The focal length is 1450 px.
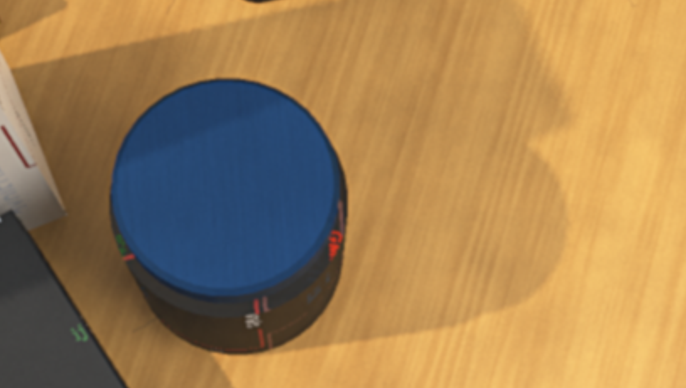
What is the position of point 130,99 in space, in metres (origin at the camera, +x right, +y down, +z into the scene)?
(-0.081, -0.036, 0.555)

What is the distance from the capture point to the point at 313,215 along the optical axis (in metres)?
0.444

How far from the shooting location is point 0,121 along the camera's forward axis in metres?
0.435

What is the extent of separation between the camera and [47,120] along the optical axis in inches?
21.73

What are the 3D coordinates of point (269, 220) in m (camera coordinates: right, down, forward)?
(-0.022, 0.008, 0.444)

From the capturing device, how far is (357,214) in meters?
0.544

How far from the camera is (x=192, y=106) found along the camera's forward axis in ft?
1.487

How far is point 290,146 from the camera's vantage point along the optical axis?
0.450 m

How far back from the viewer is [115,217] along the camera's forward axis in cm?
46.2

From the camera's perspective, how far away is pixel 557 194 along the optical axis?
1.799ft

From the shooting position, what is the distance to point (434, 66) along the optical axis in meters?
0.562
